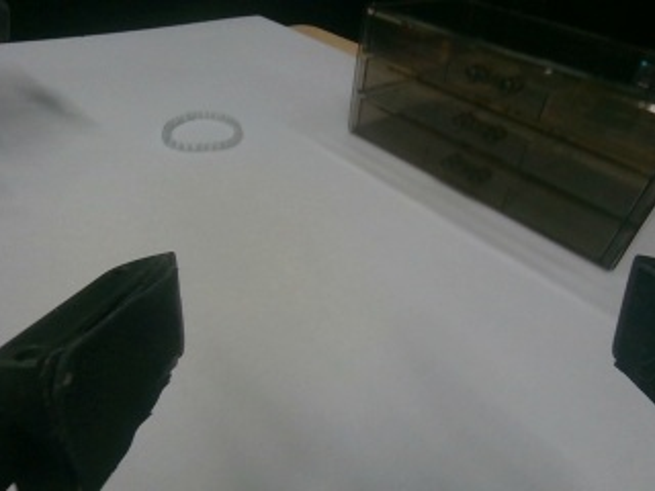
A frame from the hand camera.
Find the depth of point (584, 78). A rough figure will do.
24 centimeters.

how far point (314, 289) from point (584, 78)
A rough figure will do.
19 centimeters.

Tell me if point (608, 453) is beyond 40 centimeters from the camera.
No.

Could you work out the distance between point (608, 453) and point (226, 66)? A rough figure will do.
48 centimeters.

